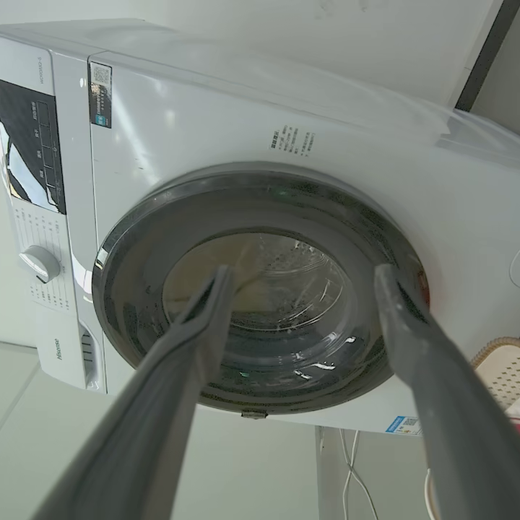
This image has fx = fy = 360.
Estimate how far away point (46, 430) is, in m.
1.295
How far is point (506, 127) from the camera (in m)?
0.803
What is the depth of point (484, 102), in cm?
90.2
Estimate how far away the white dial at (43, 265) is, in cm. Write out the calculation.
True size ≈ 5.3 cm
Opposite edges: (27, 249), (54, 276)
Size in the image = √((54 - 27)² + (276 - 249)²) = 38 px
Distance = focal length × true size / size in the image = 360 × 5.3 / 38 = 50.2 cm
